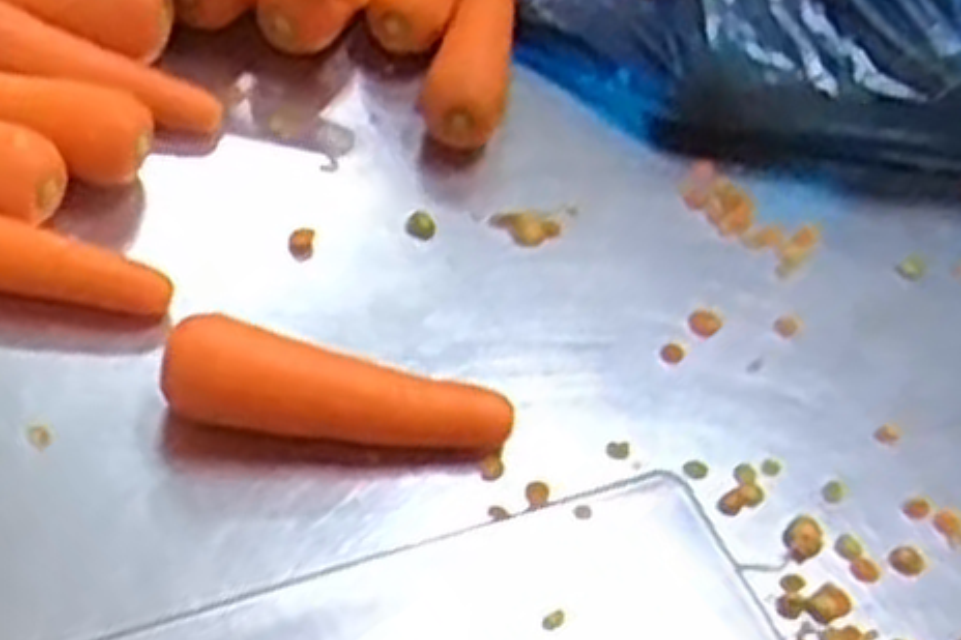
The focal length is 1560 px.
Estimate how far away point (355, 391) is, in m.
0.654
